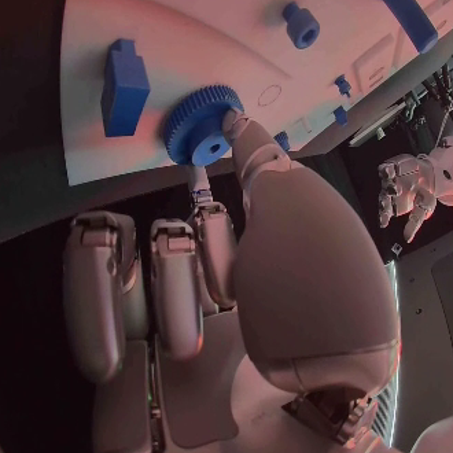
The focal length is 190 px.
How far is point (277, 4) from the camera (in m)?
0.068
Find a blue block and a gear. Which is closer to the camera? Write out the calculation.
Blue block: at (125, 85), depth ~ 4.9 cm
Gear: at (205, 126), depth ~ 11.5 cm
Depths: 4.9 < 11.5
Closer: blue block
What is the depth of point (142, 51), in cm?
6.3
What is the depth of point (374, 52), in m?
0.146
